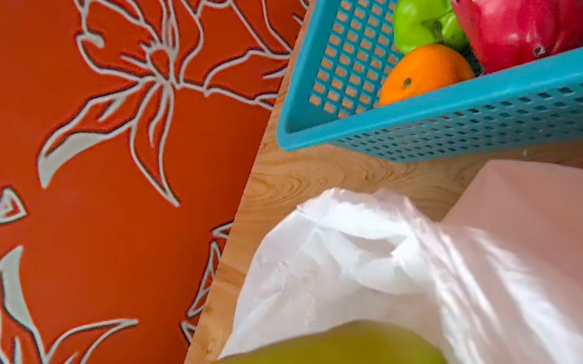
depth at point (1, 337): 23.9 inches
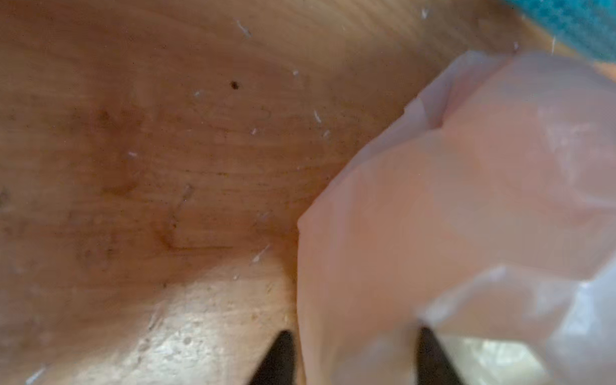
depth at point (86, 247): 4.3 inches
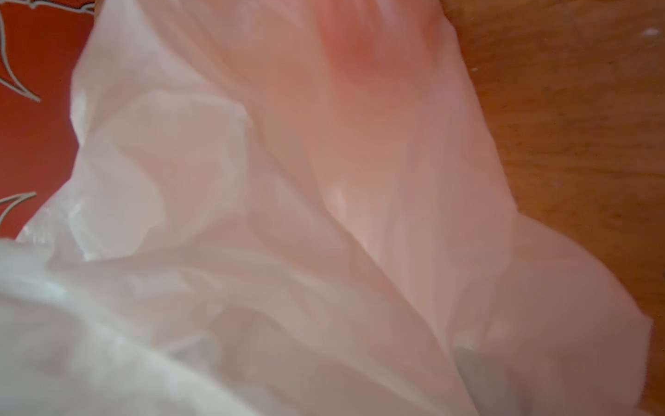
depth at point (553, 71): 4.8 inches
